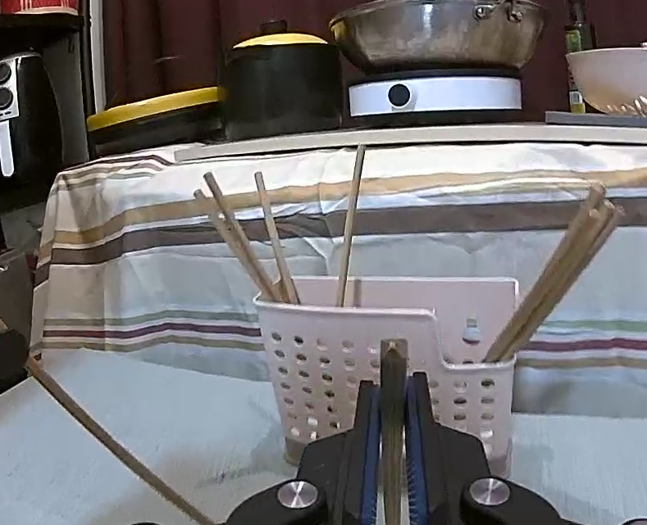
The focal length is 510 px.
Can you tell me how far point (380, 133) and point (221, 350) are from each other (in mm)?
370

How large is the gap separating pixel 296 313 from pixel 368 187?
23.4 centimetres

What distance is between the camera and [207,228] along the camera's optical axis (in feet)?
2.144

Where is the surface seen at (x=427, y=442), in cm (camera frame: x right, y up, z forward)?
(2.0, -3.5, 9.2)

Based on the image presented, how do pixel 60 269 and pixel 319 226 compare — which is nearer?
pixel 319 226

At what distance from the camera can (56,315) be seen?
0.835 meters

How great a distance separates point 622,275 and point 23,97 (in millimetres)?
1169

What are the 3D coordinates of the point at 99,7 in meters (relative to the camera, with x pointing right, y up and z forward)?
(-0.620, 0.673, 1.126)

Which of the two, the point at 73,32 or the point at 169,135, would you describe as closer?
the point at 169,135

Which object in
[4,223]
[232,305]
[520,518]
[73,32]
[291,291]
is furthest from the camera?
[73,32]

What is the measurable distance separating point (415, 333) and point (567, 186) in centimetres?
24.1

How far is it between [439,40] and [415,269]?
0.293 meters

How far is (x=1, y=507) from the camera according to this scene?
0.349 m

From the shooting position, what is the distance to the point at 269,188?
0.602 metres

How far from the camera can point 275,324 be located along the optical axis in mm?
365

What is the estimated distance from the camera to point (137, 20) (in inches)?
45.89

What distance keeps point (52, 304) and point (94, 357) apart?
0.256 m

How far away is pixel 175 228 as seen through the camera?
683mm

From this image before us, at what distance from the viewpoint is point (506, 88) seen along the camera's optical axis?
622 millimetres

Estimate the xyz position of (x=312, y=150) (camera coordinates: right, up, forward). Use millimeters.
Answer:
(-16, 148, 656)

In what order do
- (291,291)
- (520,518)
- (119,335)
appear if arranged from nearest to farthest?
(520,518)
(291,291)
(119,335)

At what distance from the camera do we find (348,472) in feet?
0.285

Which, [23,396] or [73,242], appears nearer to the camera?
[23,396]
